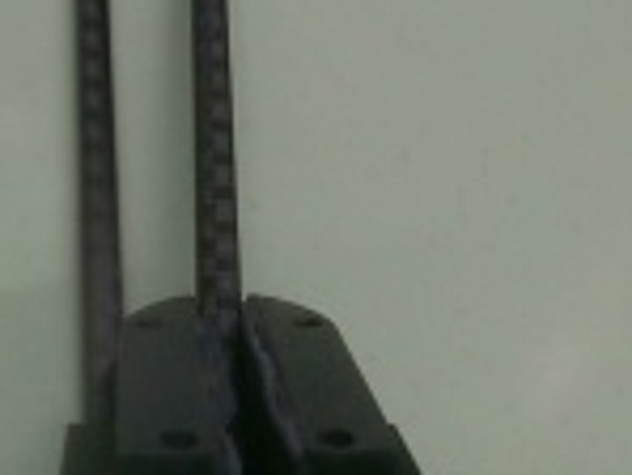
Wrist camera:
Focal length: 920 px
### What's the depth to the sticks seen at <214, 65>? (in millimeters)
134mm.

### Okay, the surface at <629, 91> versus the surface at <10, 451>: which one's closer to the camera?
The surface at <10, 451>.

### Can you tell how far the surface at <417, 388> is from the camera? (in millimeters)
129mm.

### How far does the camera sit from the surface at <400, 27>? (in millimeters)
154mm.

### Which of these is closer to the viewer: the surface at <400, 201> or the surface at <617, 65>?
The surface at <400, 201>.

